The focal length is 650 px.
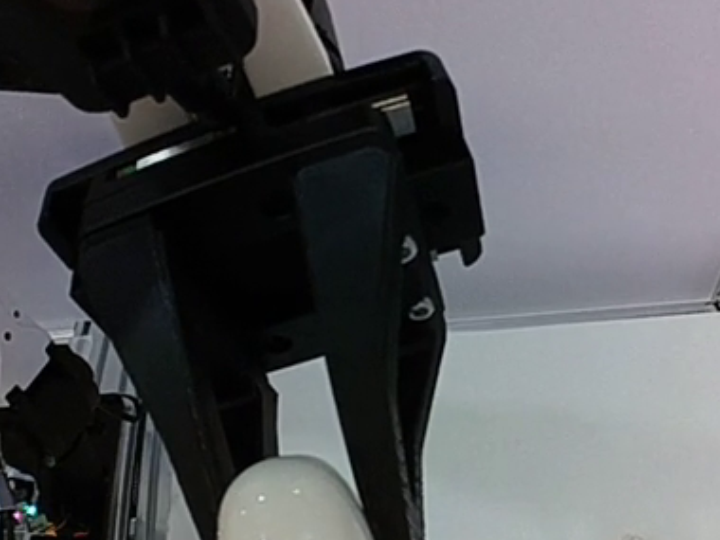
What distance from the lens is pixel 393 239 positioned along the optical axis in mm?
117

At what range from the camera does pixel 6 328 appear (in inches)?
16.08

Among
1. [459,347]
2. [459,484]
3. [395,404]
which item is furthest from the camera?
[459,347]

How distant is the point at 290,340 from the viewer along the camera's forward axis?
0.17 m

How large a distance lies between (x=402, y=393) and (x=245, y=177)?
58mm

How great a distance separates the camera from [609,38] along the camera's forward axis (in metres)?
0.56

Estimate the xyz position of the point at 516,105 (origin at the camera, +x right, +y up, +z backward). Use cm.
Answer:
(14.6, 16.0, -59.7)

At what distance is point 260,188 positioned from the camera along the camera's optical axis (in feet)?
0.43

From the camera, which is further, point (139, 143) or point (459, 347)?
point (459, 347)

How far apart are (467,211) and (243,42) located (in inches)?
2.91

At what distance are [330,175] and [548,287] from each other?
661 millimetres

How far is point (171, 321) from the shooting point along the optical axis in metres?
0.12

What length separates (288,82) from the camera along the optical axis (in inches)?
6.10

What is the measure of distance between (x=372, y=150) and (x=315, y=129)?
0.050 ft

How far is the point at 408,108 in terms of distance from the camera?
5.58 inches

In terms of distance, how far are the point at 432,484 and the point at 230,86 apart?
46.1 centimetres

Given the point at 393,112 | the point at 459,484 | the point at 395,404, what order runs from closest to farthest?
the point at 395,404
the point at 393,112
the point at 459,484

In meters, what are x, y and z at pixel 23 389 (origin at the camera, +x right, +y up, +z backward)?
(-0.241, -0.077, -0.413)

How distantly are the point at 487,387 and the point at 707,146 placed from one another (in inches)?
14.50

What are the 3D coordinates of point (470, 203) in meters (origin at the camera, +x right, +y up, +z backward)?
(0.026, 0.016, -0.153)

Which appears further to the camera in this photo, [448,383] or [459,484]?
[448,383]

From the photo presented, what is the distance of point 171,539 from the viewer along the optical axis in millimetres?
486

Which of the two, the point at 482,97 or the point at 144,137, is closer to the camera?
the point at 144,137
